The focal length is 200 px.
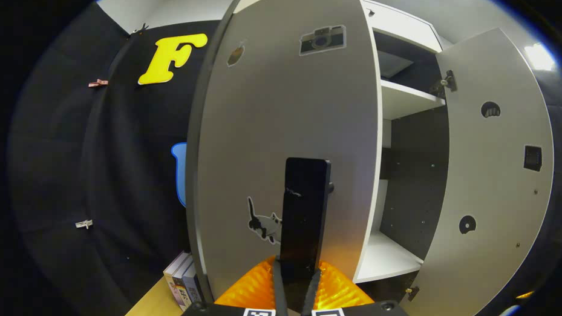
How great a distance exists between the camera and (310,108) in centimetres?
15.7

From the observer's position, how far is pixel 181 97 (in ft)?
1.968

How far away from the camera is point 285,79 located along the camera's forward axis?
0.171 metres

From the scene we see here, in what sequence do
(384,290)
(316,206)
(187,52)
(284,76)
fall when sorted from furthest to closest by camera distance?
(187,52) → (384,290) → (284,76) → (316,206)

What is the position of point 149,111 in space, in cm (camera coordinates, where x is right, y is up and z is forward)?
(-48.5, 20.2, 57.1)

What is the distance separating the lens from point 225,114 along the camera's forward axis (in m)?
0.215

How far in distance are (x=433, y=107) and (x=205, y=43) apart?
0.838m

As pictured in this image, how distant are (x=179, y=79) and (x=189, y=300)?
85.1cm

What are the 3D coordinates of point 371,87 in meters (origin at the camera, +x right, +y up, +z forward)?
(0.068, 0.063, 0.128)

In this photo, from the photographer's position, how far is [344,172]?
0.449 feet

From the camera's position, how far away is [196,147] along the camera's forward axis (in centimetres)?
24.2

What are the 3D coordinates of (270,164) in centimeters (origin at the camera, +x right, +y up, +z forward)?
(-0.9, -0.6, 17.3)

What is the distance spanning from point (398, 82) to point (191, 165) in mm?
647

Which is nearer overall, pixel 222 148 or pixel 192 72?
pixel 222 148

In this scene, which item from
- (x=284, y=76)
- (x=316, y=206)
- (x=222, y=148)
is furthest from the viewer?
(x=222, y=148)

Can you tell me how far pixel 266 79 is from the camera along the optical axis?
18.4cm

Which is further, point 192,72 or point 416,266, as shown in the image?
point 192,72

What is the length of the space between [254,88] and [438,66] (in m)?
0.487

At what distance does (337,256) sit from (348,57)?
0.190m

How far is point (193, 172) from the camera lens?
239 millimetres

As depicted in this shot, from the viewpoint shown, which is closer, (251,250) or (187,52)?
(251,250)

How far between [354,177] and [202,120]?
211 millimetres

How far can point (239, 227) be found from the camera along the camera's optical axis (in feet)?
0.633
